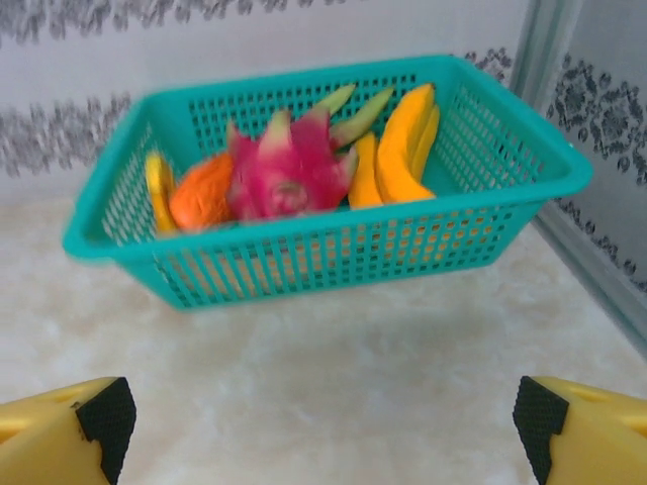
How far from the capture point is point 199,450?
250 millimetres

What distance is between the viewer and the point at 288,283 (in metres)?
0.312

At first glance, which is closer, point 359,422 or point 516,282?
point 359,422

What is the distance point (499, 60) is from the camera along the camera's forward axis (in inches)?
17.83

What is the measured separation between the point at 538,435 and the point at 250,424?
21.2 centimetres

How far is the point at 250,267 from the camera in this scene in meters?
0.280

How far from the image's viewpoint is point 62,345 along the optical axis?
318mm

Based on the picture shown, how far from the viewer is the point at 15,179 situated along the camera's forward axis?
1.519 ft

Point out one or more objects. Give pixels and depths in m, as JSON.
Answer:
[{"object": "basket", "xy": [324, 263], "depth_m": 0.292}]

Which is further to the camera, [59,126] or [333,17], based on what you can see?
[59,126]

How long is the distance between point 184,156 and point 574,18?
427 mm

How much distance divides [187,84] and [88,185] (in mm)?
184

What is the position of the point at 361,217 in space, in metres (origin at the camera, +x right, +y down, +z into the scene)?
(0.023, -0.018, 0.241)

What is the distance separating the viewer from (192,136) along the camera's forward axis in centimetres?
43.6

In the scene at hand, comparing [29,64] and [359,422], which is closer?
[359,422]

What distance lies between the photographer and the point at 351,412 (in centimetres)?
26.0

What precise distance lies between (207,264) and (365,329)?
128 millimetres

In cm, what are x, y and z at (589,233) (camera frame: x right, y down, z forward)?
(27.7, -1.3, 41.0)
